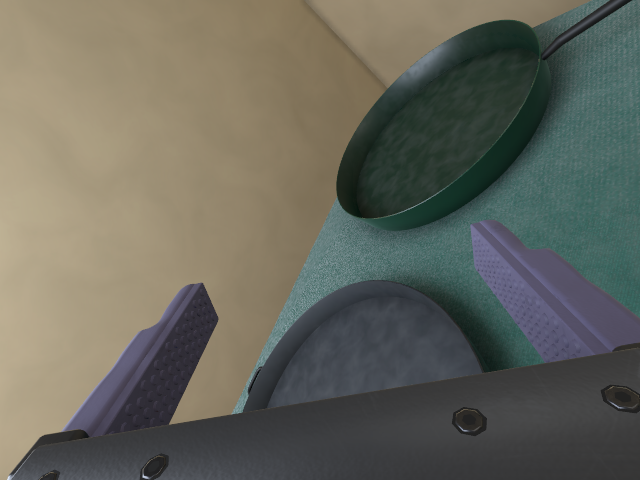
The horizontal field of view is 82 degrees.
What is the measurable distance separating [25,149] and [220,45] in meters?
1.000

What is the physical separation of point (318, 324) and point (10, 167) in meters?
1.390

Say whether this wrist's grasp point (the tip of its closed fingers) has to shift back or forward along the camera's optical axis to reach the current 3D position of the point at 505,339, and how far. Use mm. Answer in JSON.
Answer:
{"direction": "forward", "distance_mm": 424}

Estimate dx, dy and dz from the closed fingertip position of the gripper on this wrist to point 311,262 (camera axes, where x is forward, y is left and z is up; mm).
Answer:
(1011, 33, -57)

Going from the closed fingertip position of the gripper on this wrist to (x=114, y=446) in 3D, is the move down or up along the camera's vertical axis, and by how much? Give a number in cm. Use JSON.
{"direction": "down", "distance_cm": 2.3}

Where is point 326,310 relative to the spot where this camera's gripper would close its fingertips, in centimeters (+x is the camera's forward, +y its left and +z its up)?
(77.4, -1.0, -16.4)

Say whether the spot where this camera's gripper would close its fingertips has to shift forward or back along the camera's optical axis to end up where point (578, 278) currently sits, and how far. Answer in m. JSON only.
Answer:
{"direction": "back", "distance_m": 0.057}

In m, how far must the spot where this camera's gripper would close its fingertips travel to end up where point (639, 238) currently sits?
0.561

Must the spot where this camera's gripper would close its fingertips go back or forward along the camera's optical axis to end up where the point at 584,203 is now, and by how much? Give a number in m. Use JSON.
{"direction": "forward", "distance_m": 0.438}

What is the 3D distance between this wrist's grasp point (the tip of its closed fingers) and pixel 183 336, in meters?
0.062

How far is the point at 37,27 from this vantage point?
1469 mm

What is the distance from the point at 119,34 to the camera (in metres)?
1.622

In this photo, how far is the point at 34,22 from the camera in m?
1.463

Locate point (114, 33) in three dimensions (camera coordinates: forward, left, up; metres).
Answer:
(1.611, 0.904, 0.908)

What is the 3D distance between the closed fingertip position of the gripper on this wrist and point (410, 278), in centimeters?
67.8

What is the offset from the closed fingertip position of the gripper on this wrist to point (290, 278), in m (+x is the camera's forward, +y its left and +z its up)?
(1.940, 0.175, -0.205)

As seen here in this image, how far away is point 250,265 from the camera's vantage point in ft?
6.439

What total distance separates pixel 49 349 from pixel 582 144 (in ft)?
6.219

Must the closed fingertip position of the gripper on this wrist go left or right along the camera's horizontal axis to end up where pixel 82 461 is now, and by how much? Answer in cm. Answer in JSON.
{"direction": "left", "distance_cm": 4.9}

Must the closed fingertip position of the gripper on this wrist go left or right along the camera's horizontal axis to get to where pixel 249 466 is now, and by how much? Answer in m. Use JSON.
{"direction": "left", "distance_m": 0.017}
